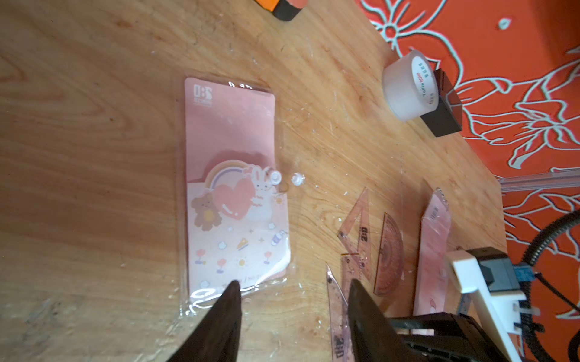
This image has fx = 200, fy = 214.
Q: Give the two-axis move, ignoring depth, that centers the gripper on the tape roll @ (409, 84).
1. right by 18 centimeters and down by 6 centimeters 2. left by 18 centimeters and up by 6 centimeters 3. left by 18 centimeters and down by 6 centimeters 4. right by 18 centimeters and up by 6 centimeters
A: 4
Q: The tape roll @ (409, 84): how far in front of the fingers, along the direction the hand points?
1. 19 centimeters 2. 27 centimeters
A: 2
